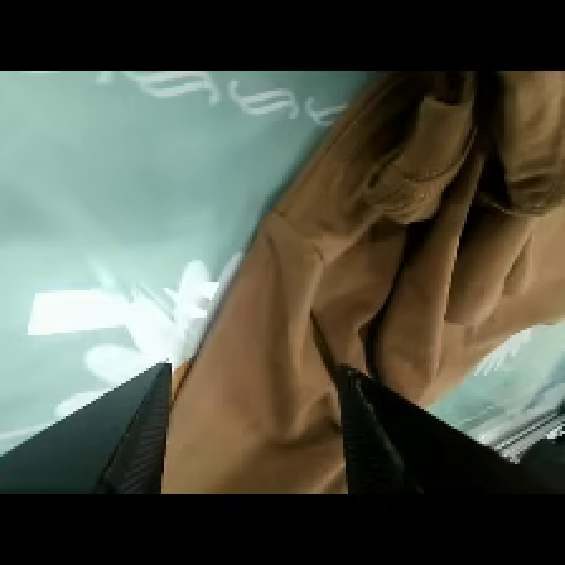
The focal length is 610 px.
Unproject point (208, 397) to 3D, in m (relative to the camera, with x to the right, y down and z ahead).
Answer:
(-0.023, 0.044, 0.254)

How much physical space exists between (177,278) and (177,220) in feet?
0.07

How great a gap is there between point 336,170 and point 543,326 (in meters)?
0.36

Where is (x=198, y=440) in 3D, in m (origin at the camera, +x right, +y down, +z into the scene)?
(-0.029, 0.065, 0.266)

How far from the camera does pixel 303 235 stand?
234mm

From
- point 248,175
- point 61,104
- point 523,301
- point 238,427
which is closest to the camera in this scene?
point 61,104

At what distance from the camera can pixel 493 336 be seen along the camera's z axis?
1.423ft

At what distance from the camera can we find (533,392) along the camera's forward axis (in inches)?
23.98

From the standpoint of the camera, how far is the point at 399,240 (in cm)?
28.5

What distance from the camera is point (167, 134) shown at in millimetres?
180

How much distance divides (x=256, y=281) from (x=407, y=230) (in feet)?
0.29

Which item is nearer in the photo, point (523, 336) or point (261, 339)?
point (261, 339)

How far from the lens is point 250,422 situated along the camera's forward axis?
0.28m

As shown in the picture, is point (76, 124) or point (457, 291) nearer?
point (76, 124)

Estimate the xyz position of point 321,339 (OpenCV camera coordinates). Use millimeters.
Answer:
(28, 22, 289)

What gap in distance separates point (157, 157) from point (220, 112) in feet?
0.08

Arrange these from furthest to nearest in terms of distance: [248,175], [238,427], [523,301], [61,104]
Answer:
[523,301] > [238,427] > [248,175] > [61,104]

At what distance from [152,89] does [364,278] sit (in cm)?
14.7

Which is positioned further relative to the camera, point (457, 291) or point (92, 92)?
point (457, 291)

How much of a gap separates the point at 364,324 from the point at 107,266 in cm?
15.4

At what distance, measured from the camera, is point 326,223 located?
0.24 m

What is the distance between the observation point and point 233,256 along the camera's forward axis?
22.4cm

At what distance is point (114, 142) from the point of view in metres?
0.17
